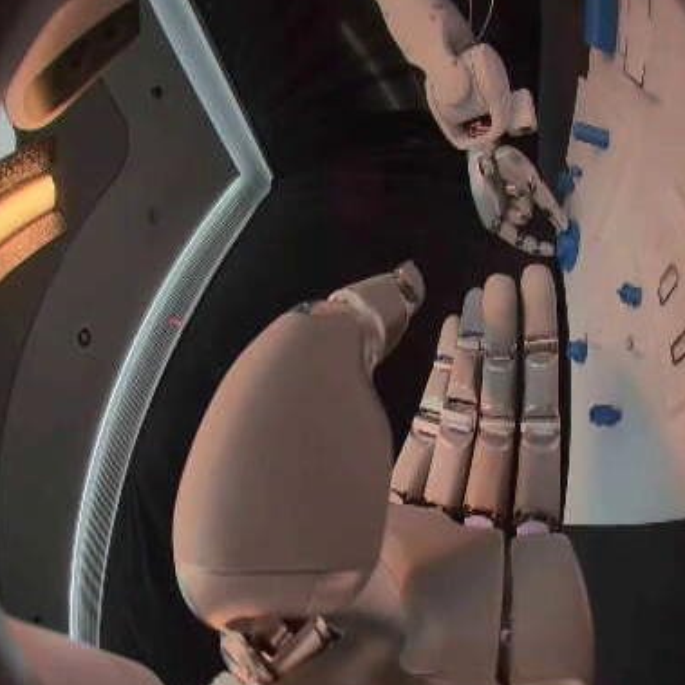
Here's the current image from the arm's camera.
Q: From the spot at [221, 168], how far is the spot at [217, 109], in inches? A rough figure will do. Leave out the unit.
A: 9
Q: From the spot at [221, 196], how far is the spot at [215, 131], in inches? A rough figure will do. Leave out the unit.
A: 10
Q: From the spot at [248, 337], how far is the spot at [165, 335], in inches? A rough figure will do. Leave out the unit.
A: 19
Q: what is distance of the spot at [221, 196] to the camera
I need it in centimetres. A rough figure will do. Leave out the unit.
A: 110
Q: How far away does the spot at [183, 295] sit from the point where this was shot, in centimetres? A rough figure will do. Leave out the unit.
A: 104
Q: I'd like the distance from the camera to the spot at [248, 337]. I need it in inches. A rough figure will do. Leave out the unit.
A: 34
